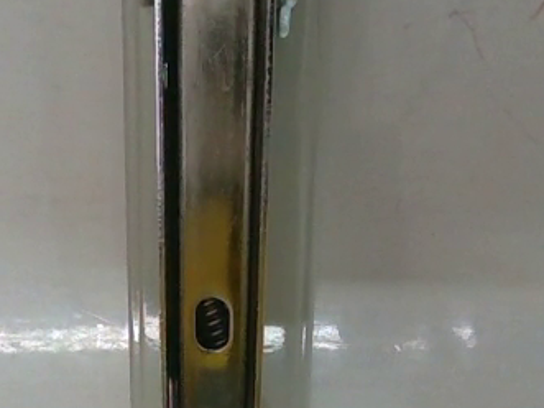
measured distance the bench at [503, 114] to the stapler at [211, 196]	5.7 centimetres
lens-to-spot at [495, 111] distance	11.6 centimetres
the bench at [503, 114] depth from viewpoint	11.7 centimetres
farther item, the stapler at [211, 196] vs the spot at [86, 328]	the spot at [86, 328]
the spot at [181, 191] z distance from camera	8.7 centimetres
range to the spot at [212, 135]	8.6 centimetres
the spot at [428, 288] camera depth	12.5 centimetres
